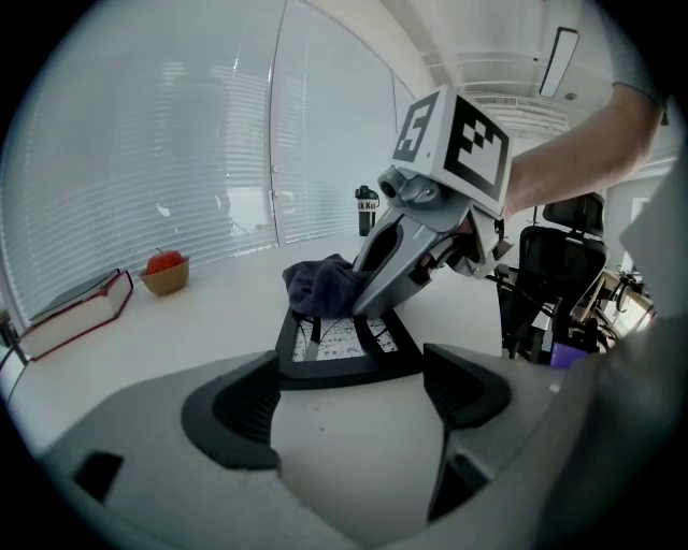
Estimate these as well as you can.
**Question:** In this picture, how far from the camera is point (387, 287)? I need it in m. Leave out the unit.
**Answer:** 0.13

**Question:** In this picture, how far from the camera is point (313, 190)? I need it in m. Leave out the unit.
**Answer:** 0.65

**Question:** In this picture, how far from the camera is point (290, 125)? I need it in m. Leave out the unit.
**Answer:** 0.49

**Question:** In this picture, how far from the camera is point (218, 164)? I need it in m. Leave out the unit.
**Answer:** 0.37

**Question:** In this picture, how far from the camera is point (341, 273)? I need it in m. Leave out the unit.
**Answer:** 0.16

